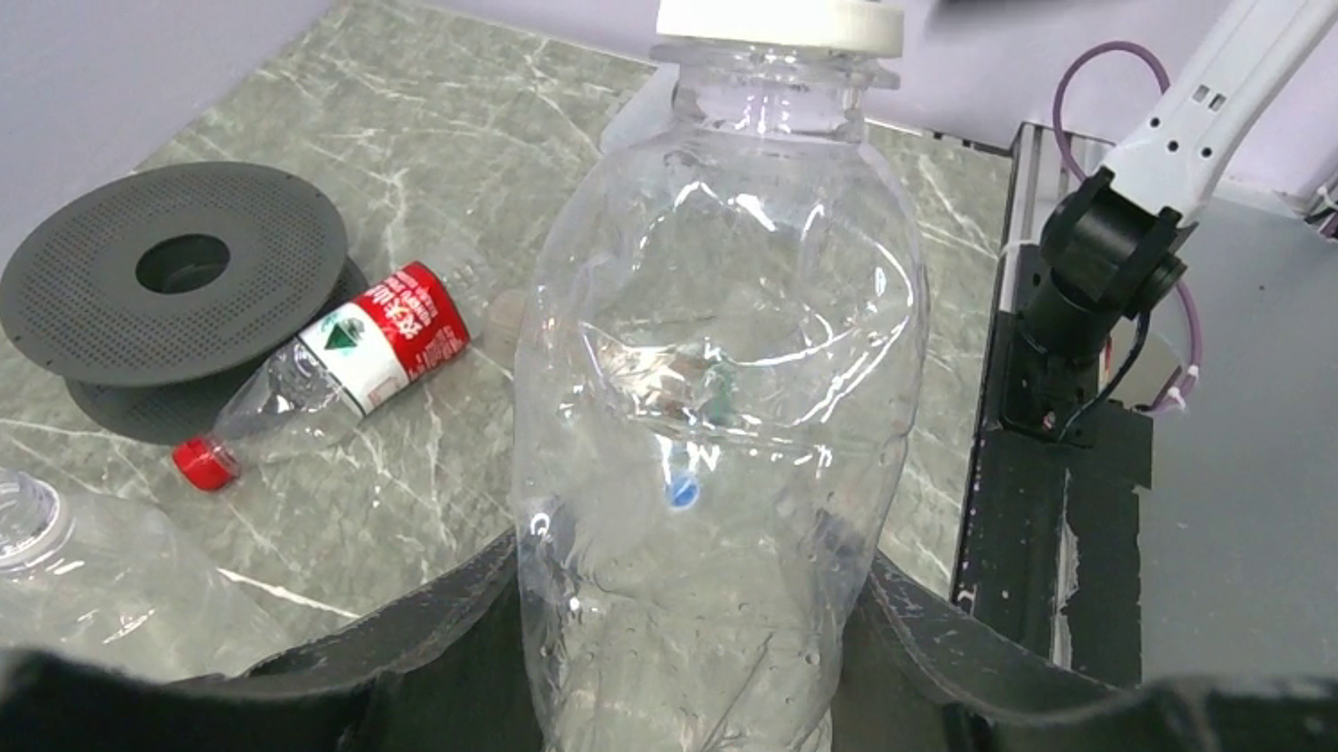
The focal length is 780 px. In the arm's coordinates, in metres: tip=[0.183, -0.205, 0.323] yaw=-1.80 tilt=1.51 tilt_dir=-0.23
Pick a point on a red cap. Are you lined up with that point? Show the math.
Red cap: at (208, 467)
Spot straight below the gripper: (700, 526)
Gap right in the picture: about -0.294 m
Gap up in the picture: about 0.176 m
Picture right, in the arm's axes = (cos(yaw), sin(yaw)) = (cos(-1.80), sin(-1.80)) = (-0.227, -0.974)
Picture up, in the arm's axes = (-sin(yaw), cos(yaw)) = (0.974, -0.227)
Move = gap right * picture right + gap up * picture up = -0.294 * (-0.227, -0.974) + 0.176 * (0.974, -0.227) = (0.238, 0.246) m
New position = tip + move = (0.183, -0.205) + (0.238, 0.246) = (0.421, 0.041) m
Distance to move = sqrt(0.238^2 + 0.246^2) = 0.342 m
Lined up (within 0.02 m)? 0.342 >= 0.02, so no
